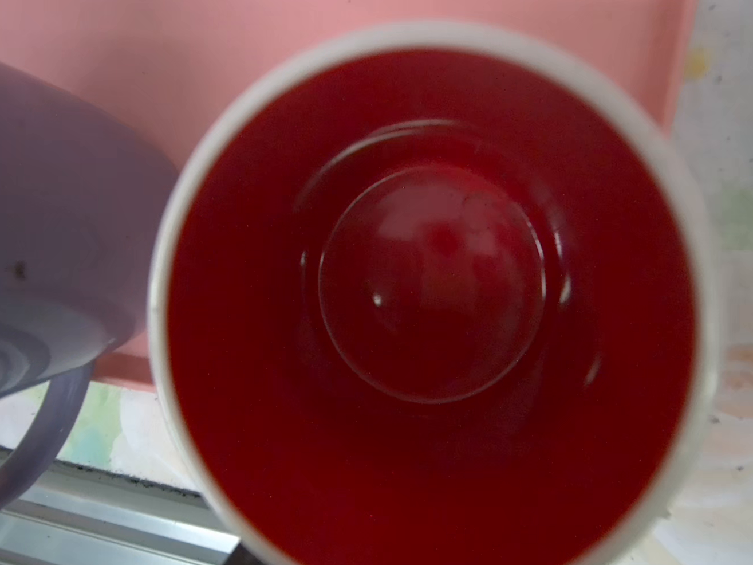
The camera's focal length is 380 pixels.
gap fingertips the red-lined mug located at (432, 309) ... 0.062 m
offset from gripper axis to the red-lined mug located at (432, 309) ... right: 0.019 m, up: 0.027 m
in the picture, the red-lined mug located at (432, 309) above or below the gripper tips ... above
